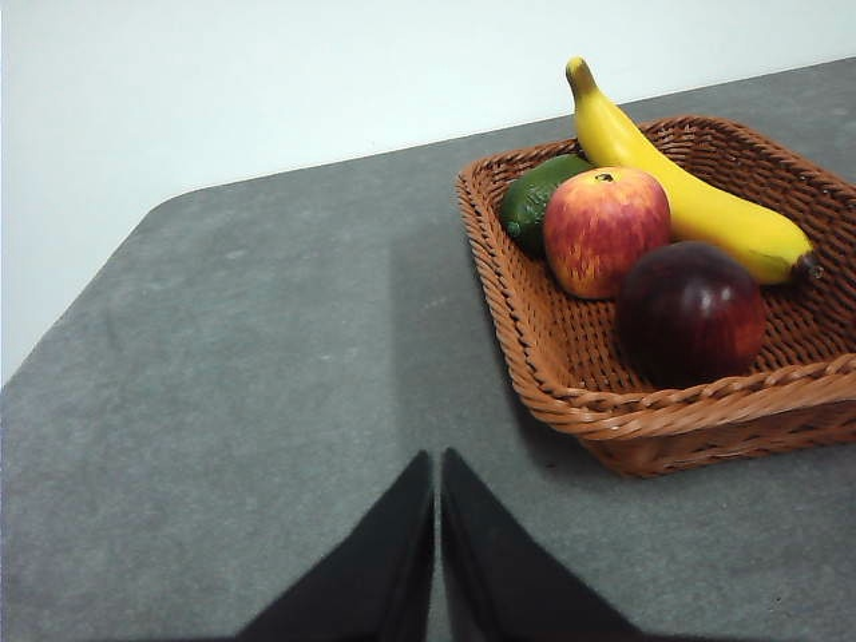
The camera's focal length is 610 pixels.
- Once the image is turned upside down by a half-turn rotation, is the red-yellow apple seen at <607, 217> on the right or left of the banana seen at <768, 244>?
= right
- If the banana seen at <768, 244> gets towed away from the middle of the image, which side goes first, left or right?
= right
- After a horizontal flip (left swapped with right), which half of the image would the part of the wicker basket seen at <792, 401> be in, left or right?
= left
